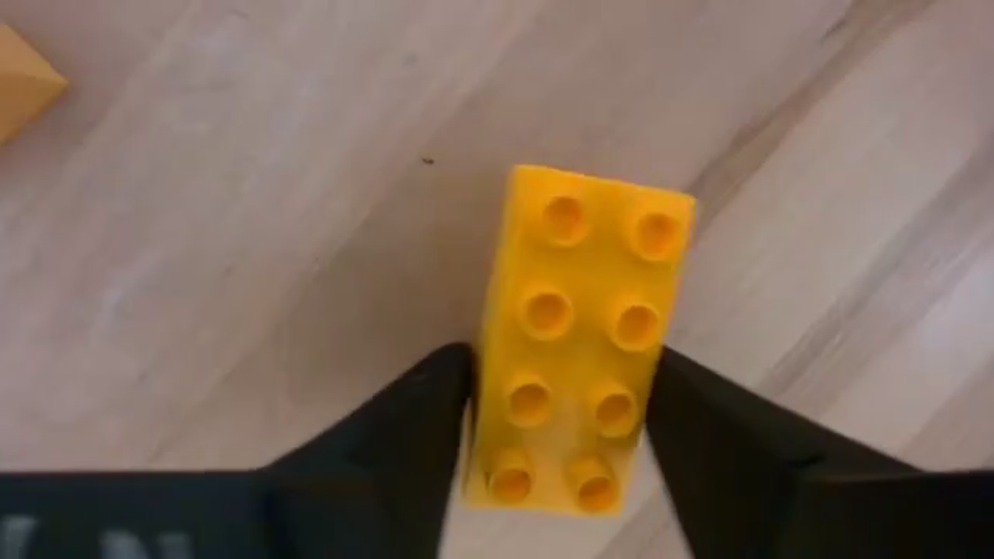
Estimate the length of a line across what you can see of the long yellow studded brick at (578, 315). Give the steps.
Physical size ≈ 5.9 cm
Edges: (540, 508), (605, 179)
Size in pixels = sqrt((605 - 540)^2 + (508 - 179)^2) = 335 px
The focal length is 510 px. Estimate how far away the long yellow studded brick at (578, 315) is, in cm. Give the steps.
Depth = focal length * physical size / size in pixels = 510 * 5.9 / 335 = 9.0 cm
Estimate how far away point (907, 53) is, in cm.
10.4
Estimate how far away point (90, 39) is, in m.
0.08
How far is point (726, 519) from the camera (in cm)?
7.0
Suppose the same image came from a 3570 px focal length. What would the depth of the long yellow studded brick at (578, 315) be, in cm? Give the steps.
Depth = focal length * physical size / size in pixels = 3570 * 5.9 / 335 = 62.9 cm
